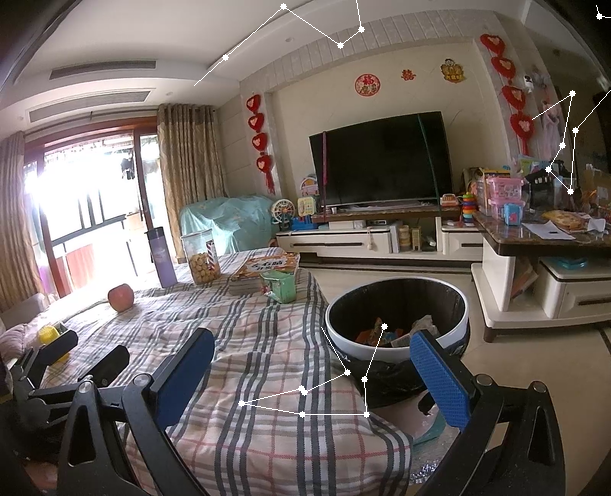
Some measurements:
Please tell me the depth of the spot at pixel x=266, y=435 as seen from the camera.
~17 centimetres
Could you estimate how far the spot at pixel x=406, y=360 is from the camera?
~21 centimetres
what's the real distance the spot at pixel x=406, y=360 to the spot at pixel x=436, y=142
~176 centimetres
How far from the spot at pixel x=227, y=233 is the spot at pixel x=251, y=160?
~115 centimetres
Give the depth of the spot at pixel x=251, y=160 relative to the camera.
~262 centimetres
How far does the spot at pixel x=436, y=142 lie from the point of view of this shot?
~140 centimetres
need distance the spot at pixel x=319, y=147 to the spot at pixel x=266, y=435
~214 centimetres
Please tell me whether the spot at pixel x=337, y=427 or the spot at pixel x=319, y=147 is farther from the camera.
The spot at pixel x=319, y=147
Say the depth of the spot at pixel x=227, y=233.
~202 centimetres
